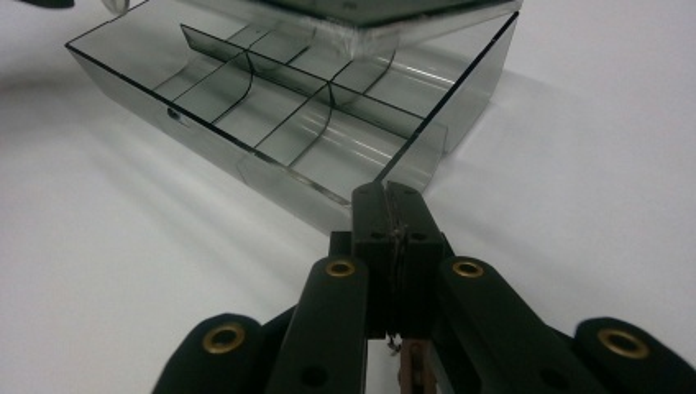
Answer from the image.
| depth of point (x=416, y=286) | 3.0 inches |
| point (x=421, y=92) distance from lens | 7.7 inches |
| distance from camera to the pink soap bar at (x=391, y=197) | can't see any pink soap bar |
